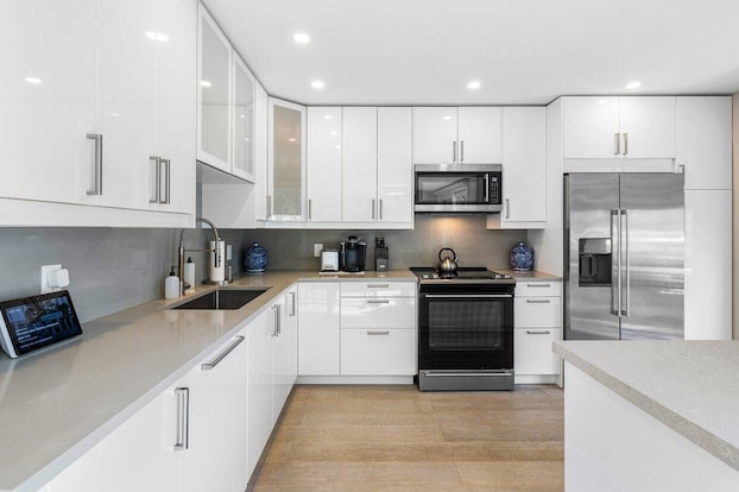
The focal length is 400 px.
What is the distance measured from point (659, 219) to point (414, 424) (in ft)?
7.92

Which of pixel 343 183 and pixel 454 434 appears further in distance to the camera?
pixel 343 183

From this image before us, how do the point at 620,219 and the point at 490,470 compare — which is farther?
the point at 620,219

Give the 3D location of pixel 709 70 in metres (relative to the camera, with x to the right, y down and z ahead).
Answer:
(2.33, -1.20, 2.75)

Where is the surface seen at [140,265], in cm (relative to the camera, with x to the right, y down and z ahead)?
(-115, 10, 200)

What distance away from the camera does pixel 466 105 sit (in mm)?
3422

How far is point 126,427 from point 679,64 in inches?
138

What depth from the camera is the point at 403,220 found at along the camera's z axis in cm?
343

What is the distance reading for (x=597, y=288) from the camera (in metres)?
3.09

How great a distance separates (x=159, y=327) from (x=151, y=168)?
604 mm

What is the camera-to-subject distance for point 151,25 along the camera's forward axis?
1.45m

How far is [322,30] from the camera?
2.20 m

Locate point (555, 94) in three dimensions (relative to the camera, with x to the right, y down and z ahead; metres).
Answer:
(1.47, -1.20, 3.18)

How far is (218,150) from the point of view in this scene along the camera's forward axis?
2132 millimetres

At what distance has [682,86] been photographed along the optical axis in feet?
9.88

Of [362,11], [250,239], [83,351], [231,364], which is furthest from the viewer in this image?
[250,239]

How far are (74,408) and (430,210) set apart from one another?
9.45 ft

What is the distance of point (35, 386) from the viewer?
938mm

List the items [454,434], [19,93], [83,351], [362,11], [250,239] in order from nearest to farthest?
[19,93]
[83,351]
[362,11]
[454,434]
[250,239]

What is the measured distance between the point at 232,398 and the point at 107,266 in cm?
80

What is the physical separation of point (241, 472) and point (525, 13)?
254cm

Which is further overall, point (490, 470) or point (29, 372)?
point (490, 470)

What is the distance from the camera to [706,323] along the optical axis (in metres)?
3.17
